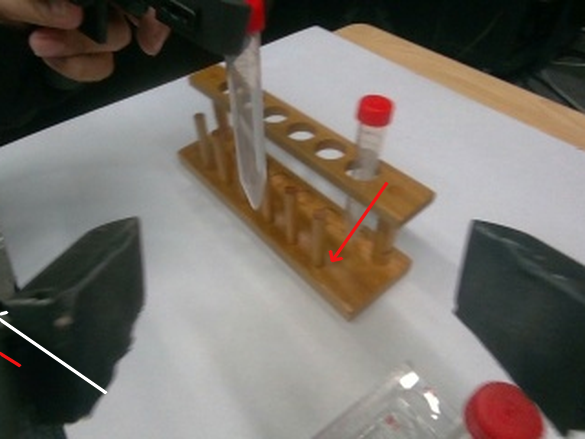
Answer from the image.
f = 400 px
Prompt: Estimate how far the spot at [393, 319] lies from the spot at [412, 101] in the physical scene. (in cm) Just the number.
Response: 28.7

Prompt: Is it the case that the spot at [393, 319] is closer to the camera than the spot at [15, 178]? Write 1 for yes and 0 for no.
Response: 1

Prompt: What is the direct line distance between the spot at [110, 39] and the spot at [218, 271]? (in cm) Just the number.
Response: 18.3

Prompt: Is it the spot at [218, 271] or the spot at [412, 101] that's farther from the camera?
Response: spot at [412, 101]

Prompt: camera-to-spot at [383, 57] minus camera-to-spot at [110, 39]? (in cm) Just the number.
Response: 38.2

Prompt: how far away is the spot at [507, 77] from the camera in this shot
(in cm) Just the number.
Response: 158.2

